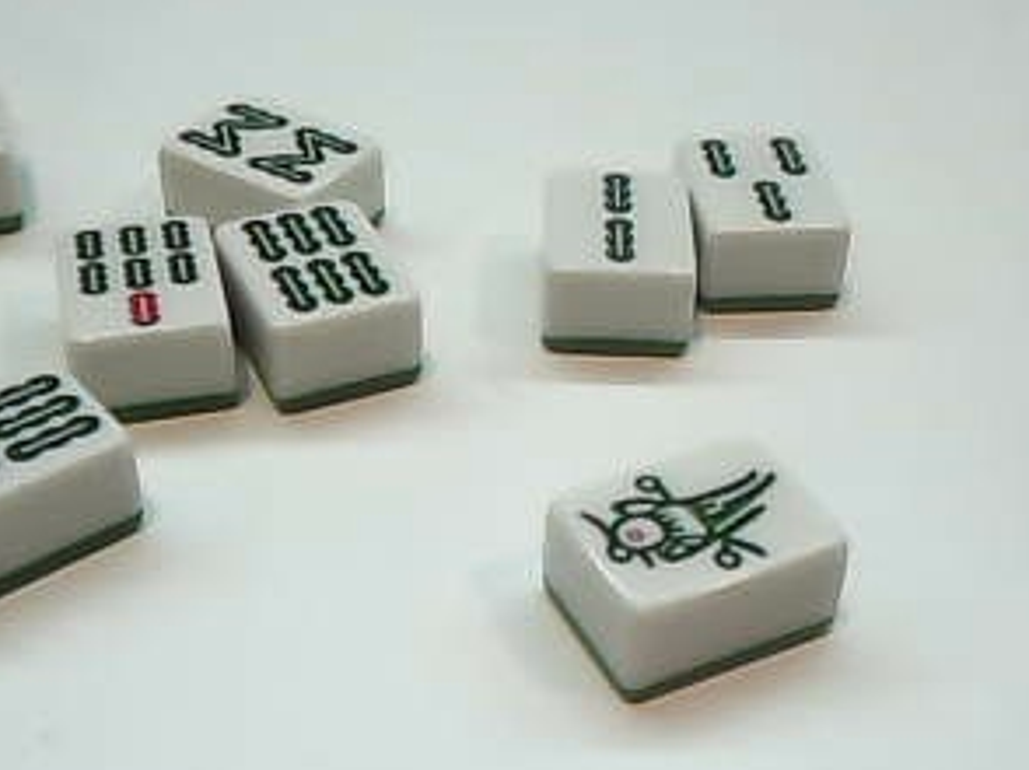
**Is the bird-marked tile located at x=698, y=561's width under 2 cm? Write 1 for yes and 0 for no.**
0

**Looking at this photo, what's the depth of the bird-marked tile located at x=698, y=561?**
26.2 cm.

